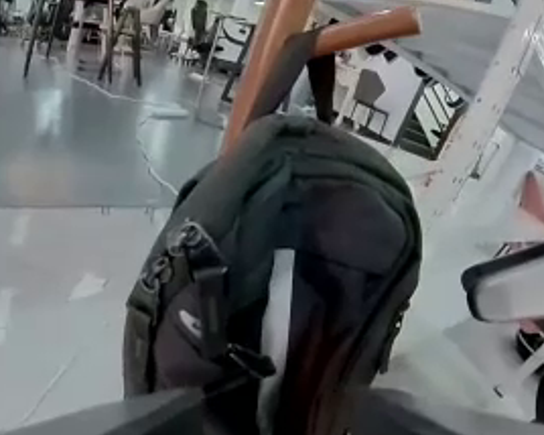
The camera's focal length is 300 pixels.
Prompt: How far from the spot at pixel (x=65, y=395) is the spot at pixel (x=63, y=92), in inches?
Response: ~82.8 inches

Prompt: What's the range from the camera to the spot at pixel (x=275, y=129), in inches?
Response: It's 8.0 inches away.

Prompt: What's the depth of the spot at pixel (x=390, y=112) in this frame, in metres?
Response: It's roughly 4.252 metres from the lens.

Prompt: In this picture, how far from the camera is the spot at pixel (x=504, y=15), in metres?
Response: Its depth is about 0.343 metres.

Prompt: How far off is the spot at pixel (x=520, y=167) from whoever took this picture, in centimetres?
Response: That's 196.4 centimetres.

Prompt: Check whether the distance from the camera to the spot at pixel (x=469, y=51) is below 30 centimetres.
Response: No

